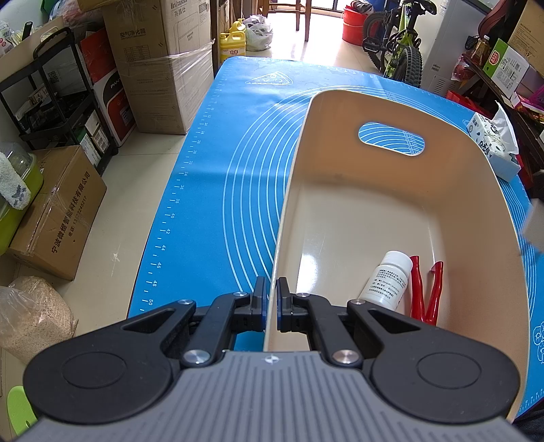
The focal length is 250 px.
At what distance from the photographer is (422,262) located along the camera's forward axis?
0.843 feet

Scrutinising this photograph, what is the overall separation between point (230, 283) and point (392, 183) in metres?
0.228

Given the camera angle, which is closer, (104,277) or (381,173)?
(381,173)

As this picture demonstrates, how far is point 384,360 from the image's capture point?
0.054 meters

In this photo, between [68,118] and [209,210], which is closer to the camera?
[209,210]

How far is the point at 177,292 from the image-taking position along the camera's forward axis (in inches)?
9.15

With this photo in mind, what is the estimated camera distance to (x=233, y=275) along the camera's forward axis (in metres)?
0.245

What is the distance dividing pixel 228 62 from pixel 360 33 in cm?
185.0

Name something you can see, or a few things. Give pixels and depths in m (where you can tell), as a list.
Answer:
- beige bin (401, 211): 0.291 m
- black rack (51, 112)
- white pill bottle (388, 281): 0.212 m
- blue mat (218, 190): 0.295 m
- bicycle (398, 44)

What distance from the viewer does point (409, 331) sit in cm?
6.6

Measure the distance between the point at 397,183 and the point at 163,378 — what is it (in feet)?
1.043

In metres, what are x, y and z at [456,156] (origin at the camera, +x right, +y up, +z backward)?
(0.210, 0.077, -0.229)

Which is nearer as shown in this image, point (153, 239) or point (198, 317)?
point (198, 317)

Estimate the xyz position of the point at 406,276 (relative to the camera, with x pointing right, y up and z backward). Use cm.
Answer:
(12.7, -5.0, -21.6)

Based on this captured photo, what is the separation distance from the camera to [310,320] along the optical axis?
87mm

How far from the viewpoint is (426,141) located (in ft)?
0.782

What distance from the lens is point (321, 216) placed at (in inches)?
10.99

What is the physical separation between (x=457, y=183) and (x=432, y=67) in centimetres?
140.9
